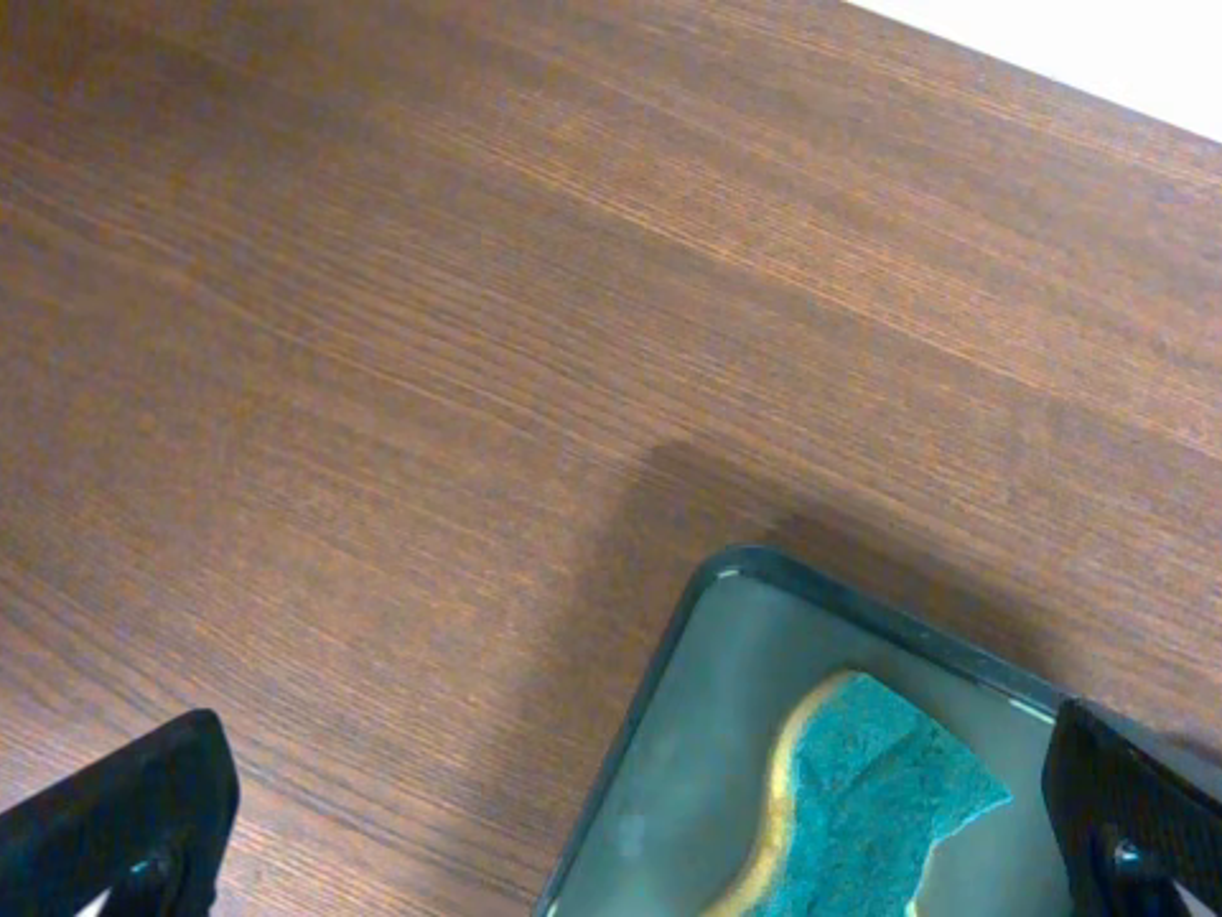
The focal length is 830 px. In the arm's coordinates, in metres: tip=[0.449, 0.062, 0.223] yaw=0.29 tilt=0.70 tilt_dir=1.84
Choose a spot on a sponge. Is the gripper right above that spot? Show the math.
Sponge: pixel (879, 785)
Spot straight below the gripper: (629, 690)
Offset right in the picture ≈ 0.091 m
Offset up in the picture ≈ -0.032 m
Picture right, in the arm's axes = (cos(yaw), sin(yaw)) = (cos(0.29), sin(0.29)) = (0.958, 0.286)
Picture up, in the arm's axes = (-sin(yaw), cos(yaw)) = (-0.286, 0.958)
Move = offset right * picture right + offset up * picture up = 0.091 * (0.958, 0.286) + (-0.032) * (-0.286, 0.958) = (0.096, -0.005) m
Target = tip + move = (0.449, 0.062) + (0.096, -0.005) = (0.545, 0.057) m
Length of the move = sqrt(0.096^2 + (-0.005)^2) = 0.096 m
Lined up (within 0.02 m)? 0.096 >= 0.02, so no
